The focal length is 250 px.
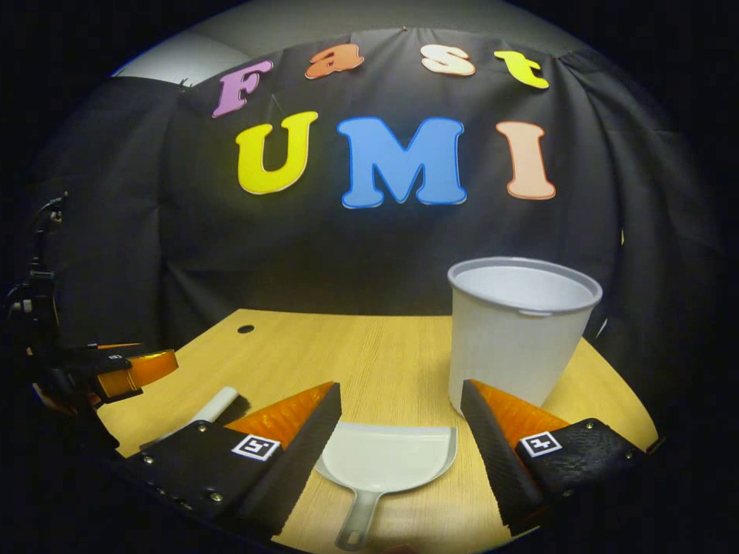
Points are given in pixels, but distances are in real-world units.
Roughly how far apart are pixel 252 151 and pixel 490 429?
809 millimetres

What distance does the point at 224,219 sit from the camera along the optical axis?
664 millimetres

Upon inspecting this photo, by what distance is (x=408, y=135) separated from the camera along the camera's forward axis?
53.1 cm

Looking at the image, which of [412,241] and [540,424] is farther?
[412,241]

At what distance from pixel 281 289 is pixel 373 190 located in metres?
0.40

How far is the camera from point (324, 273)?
0.68m

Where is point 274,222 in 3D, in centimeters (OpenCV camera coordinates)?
(-26.1, -17.2, 64.8)

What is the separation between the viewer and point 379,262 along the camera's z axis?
2.121ft

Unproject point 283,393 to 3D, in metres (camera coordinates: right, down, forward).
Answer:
(-0.148, 0.211, 0.360)

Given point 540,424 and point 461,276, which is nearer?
point 540,424

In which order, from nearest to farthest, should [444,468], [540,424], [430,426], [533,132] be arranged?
[540,424] → [444,468] → [430,426] → [533,132]

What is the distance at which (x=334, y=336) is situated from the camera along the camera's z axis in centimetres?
54.9

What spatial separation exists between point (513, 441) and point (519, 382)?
0.20 meters

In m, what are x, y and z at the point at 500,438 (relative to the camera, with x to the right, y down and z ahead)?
(0.052, 0.074, 0.073)

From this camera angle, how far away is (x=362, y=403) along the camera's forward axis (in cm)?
33.9

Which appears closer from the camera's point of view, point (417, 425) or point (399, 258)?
point (417, 425)

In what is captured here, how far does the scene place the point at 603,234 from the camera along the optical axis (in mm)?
510

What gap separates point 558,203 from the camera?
1.705ft

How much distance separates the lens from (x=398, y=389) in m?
0.36

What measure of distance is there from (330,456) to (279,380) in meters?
0.20

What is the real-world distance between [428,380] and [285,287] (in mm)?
497

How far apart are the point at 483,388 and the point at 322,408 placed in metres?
0.09

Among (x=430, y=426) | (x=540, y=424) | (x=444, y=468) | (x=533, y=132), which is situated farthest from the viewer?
(x=533, y=132)
